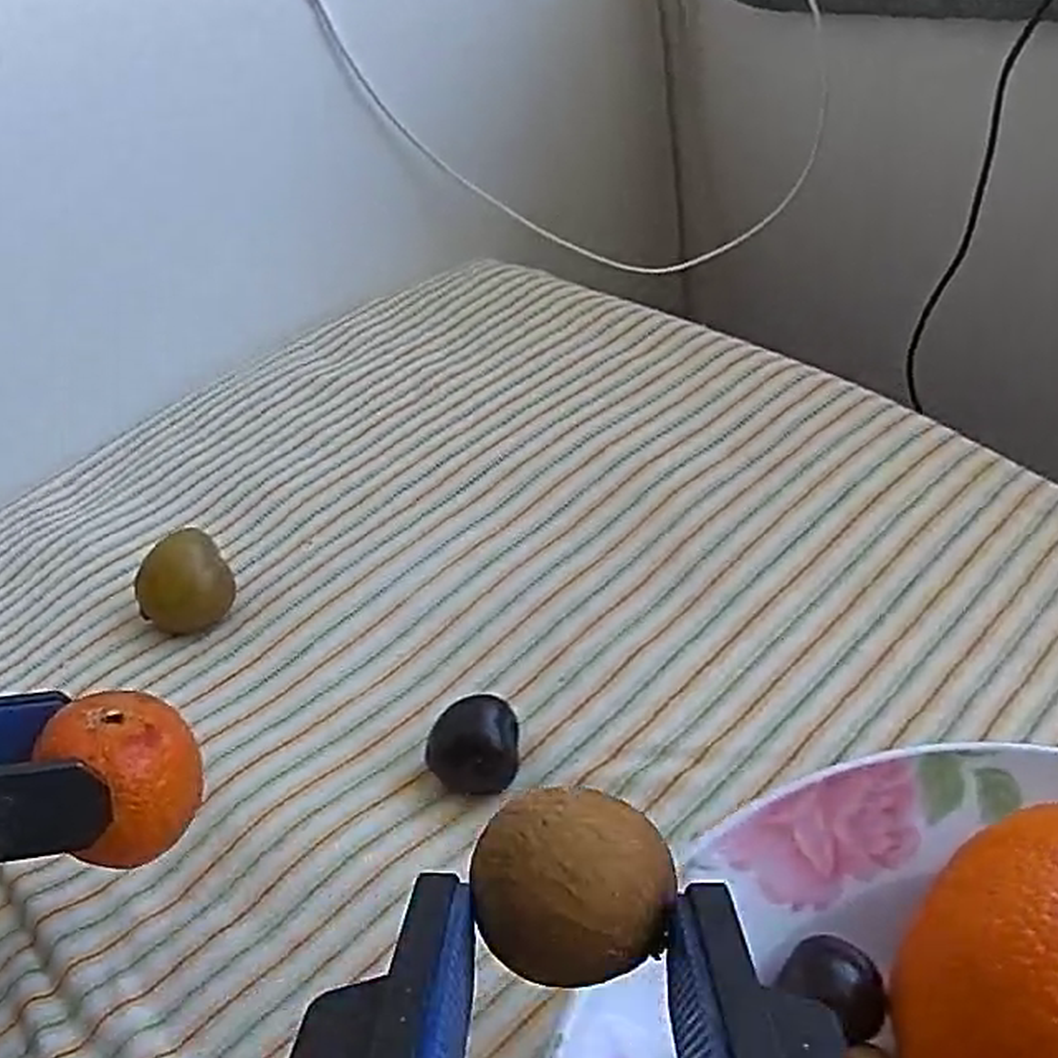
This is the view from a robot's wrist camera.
**In this image, which is closer: the small brown kiwi at (574, 880) or the dark fruit at (473, 752)? Answer in JSON.**
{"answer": "small brown kiwi"}

**What does the small brown kiwi at (574, 880) measure across? I need it in inches. Round it. Answer in JSON.**
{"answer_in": 1}

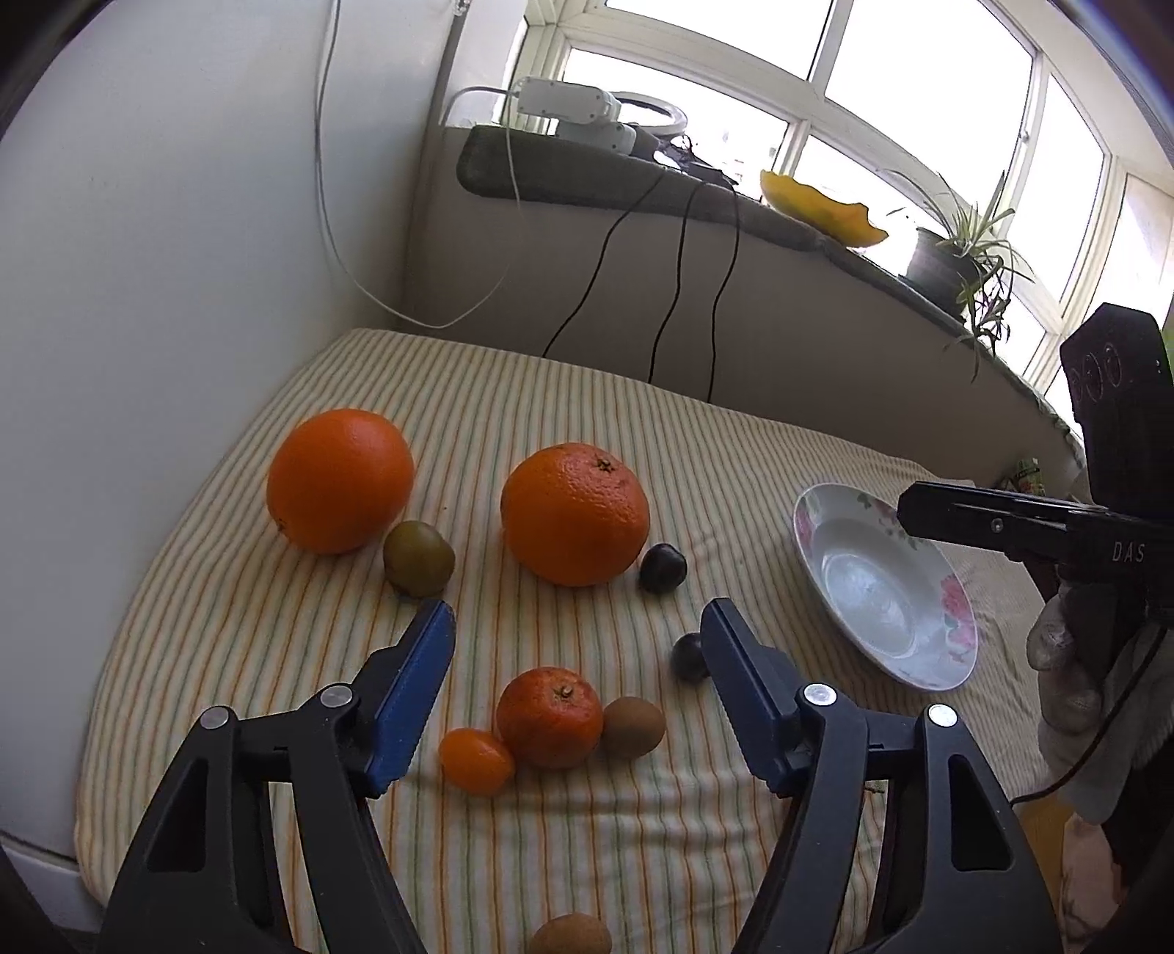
**In this image, which is closer: the large orange at (572, 505) or the floral plate? Answer in JSON.**
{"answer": "large orange"}

**What does the large orange at (572, 505) measure across? I need it in inches. Round it. Answer in JSON.**
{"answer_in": 3}

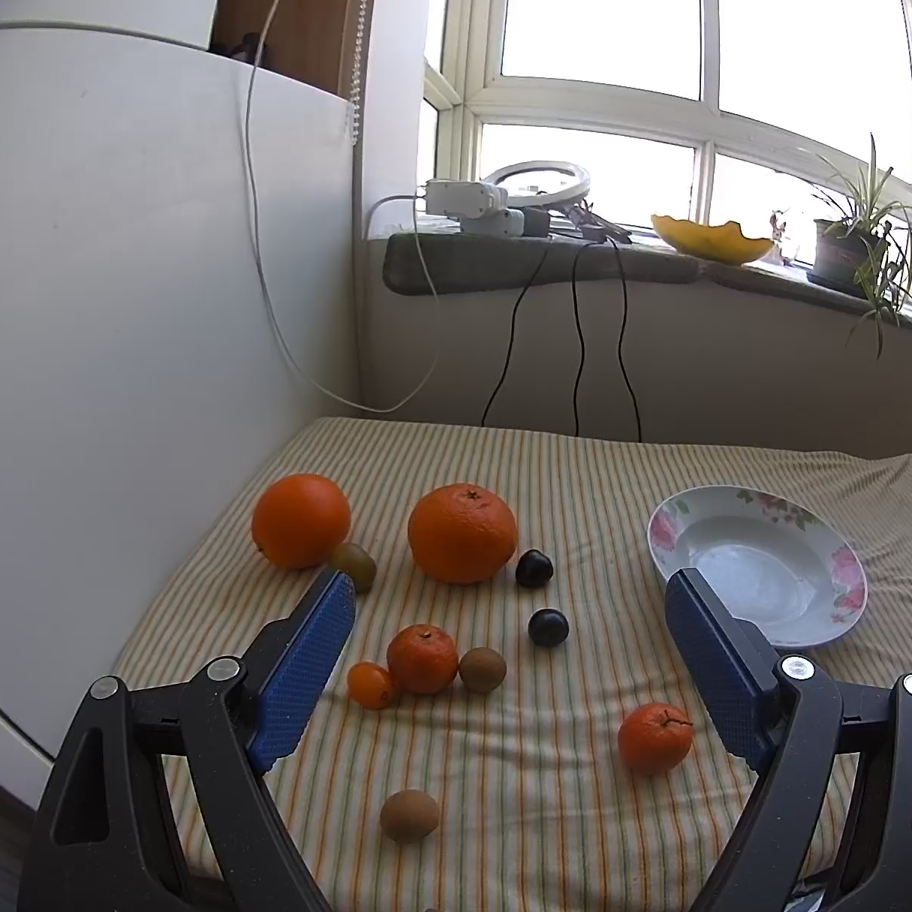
**In this image, which is closer: the small orange fruit at (658, 731) or the floral plate? Answer in JSON.**
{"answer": "small orange fruit"}

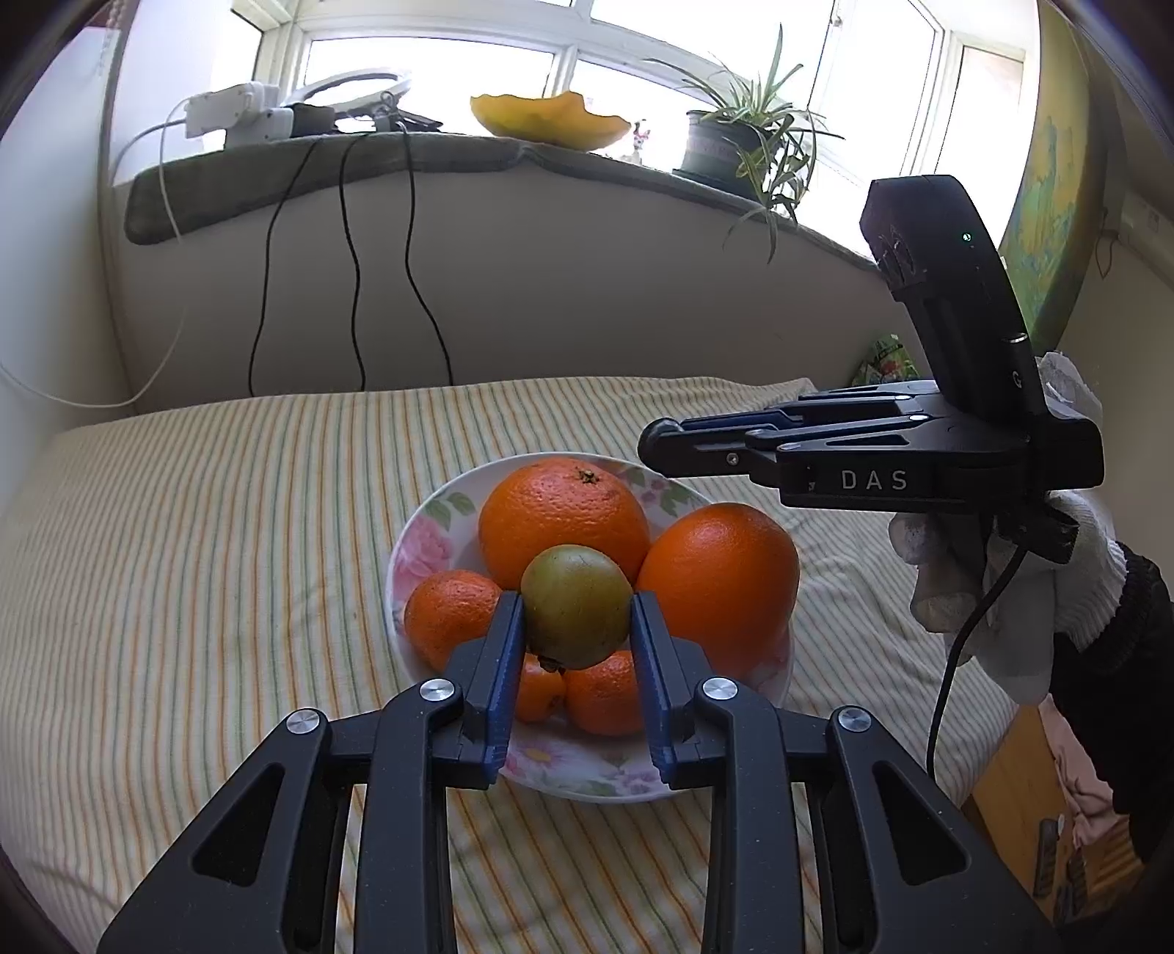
**In this image, which is closer: the greenish fruit or the striped cloth? Answer in JSON.**
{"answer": "greenish fruit"}

